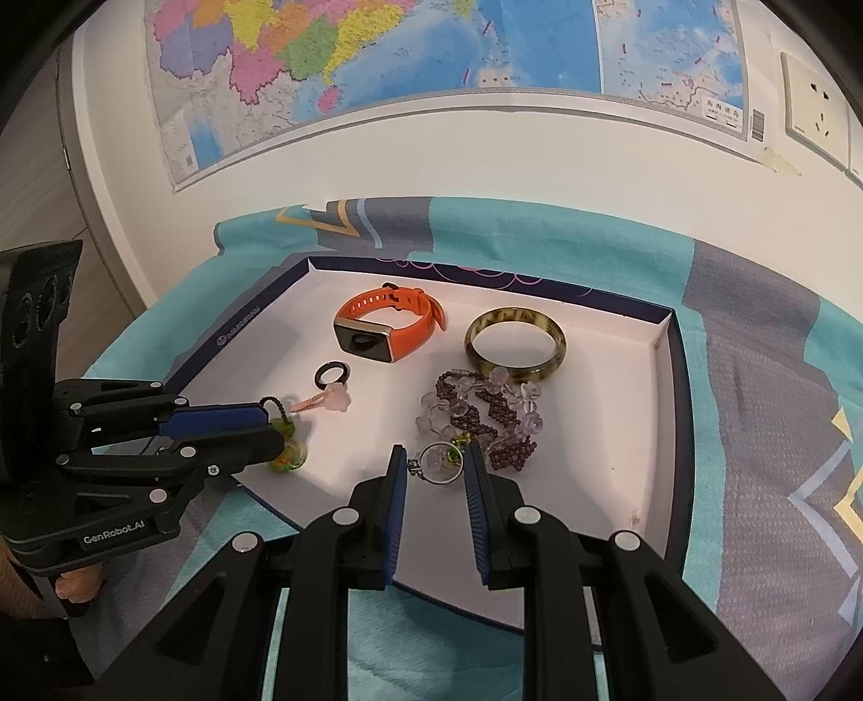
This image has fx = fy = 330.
Please report the distance between the lens and the orange smartwatch. (Unit: millimetres) No need to be exact.
Looking through the camera, the orange smartwatch is about 196 mm away.
From this vantage point, how far off is the shallow white tray (millimetres)? No need to be exact.
Judging by eye, the shallow white tray is 138 mm from the camera.
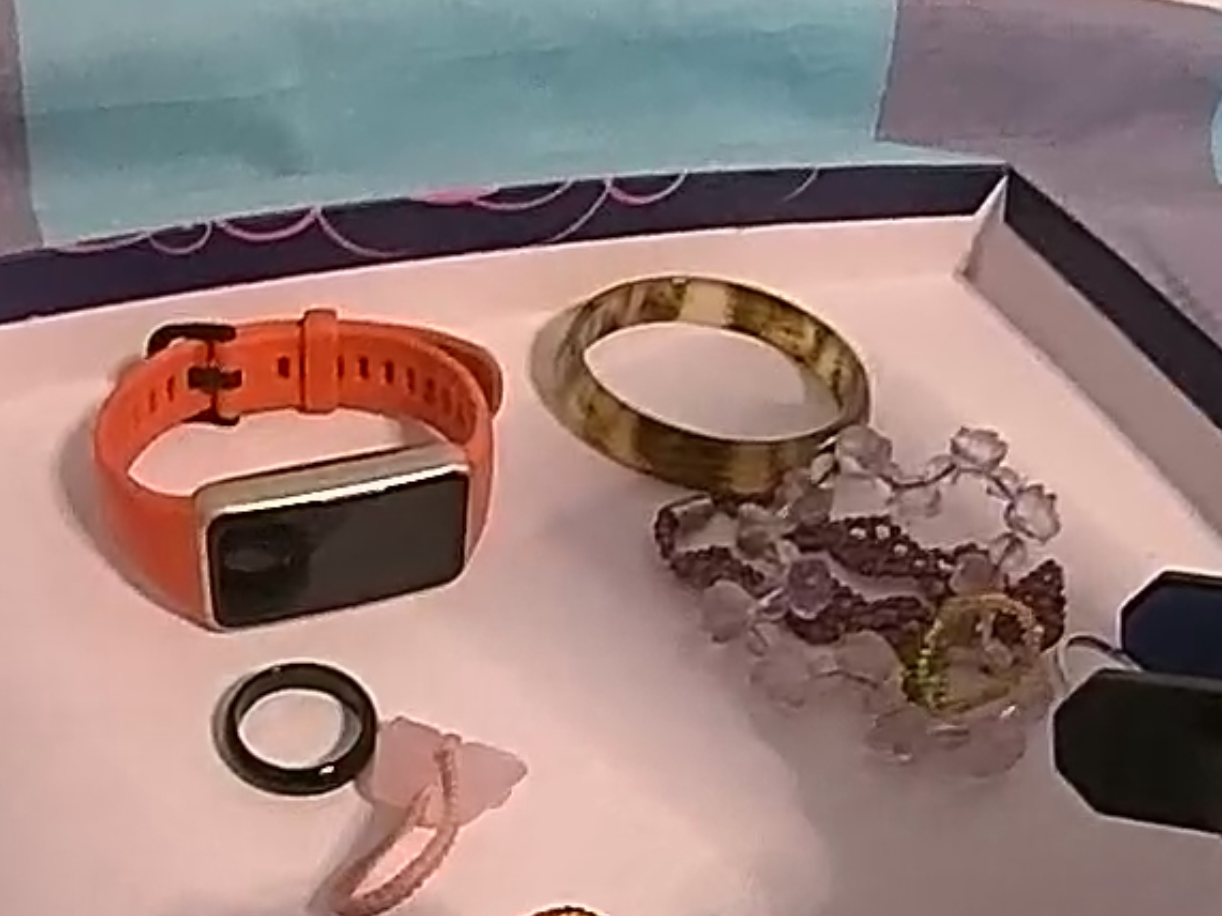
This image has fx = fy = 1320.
Please report the distance between the lens and the orange smartwatch. (Unit: millimetres) No need to be exact.
Looking through the camera, the orange smartwatch is about 197 mm away.
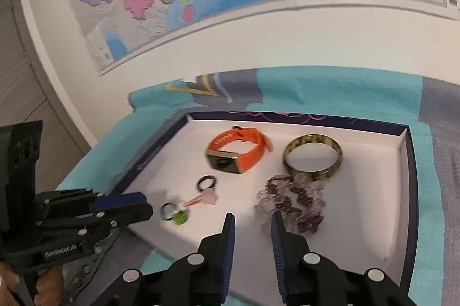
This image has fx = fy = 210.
Please report the distance between the lens and the orange smartwatch. (Unit: millimetres) No need to be exact.
Looking through the camera, the orange smartwatch is about 221 mm away.
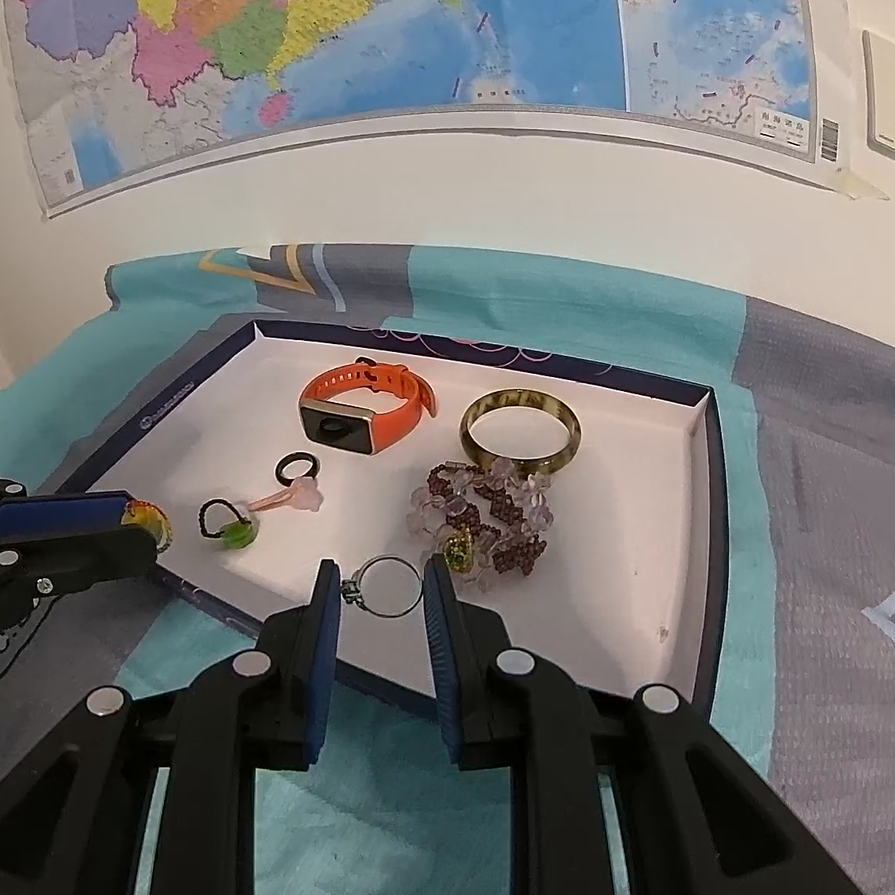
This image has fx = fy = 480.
Please report the distance between the lens and the orange smartwatch. (Unit: millimetres) No need to be exact.
Looking through the camera, the orange smartwatch is about 245 mm away.
